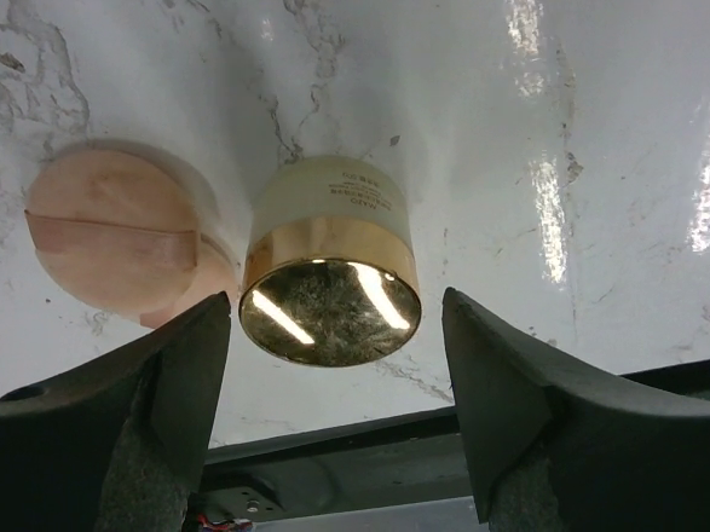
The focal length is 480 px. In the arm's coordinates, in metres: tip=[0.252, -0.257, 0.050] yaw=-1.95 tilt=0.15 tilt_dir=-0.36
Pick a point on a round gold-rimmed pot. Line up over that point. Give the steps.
Round gold-rimmed pot: pixel (330, 302)
Spot straight below the gripper: (335, 303)
Gap right in the image ≈ -0.001 m
Gap up in the image ≈ 0.008 m
Image right, in the arm's axes = (cos(yaw), sin(yaw)) = (cos(-1.95), sin(-1.95)) = (-0.370, -0.929)
Image up, in the arm's axes = (-sin(yaw), cos(yaw)) = (0.929, -0.370)
Move = gap right · image right + gap up · image up = -0.001 · (-0.370, -0.929) + 0.008 · (0.929, -0.370) = (0.008, -0.002) m
Goal = tip + move = (0.252, -0.257) + (0.008, -0.002) = (0.260, -0.259) m
Distance to move = √(0.008² + (-0.002)²) = 0.008 m
Lined up before moving (within 0.02 m)? 0.008 < 0.02, so yes
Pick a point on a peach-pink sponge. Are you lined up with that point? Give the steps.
Peach-pink sponge: pixel (117, 236)
Spot straight below the gripper: (335, 303)
Gap right in the image ≈ -0.071 m
Gap up in the image ≈ 0.011 m
Image right, in the arm's axes = (cos(yaw), sin(yaw)) = (cos(-1.95), sin(-1.95)) = (-0.370, -0.929)
Image up, in the arm's axes = (-sin(yaw), cos(yaw)) = (0.929, -0.370)
Move = gap right · image right + gap up · image up = -0.071 · (-0.370, -0.929) + 0.011 · (0.929, -0.370) = (0.036, 0.062) m
Goal = tip + move = (0.252, -0.257) + (0.036, 0.062) = (0.288, -0.195) m
Distance to move = √(0.036² + 0.062²) = 0.072 m
Lined up (within 0.02 m)? 0.072 ≥ 0.02, so no
